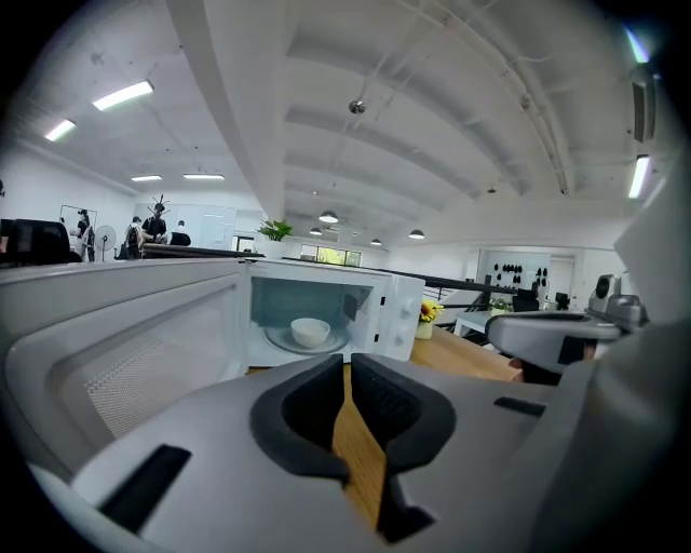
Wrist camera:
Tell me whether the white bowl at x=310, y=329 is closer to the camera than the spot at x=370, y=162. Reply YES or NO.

YES

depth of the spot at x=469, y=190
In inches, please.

about 142.6 in

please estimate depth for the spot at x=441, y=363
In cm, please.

about 43.9 cm

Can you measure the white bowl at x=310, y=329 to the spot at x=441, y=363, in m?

about 0.418 m

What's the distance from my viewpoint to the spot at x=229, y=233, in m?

about 3.850 m

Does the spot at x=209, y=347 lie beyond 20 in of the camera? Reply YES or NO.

NO

